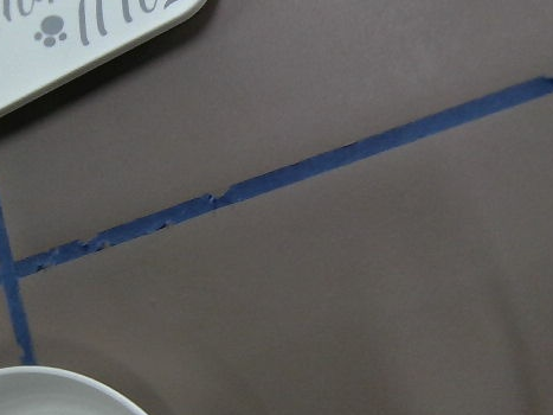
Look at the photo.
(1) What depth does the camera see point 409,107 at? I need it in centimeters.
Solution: 28.2 cm
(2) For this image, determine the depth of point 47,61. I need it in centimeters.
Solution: 31.9 cm
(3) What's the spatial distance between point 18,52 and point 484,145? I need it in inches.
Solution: 10.5 in
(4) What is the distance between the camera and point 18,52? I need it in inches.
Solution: 12.7 in
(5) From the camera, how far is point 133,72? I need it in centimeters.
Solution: 31.3 cm
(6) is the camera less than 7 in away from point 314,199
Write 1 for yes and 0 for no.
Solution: 0
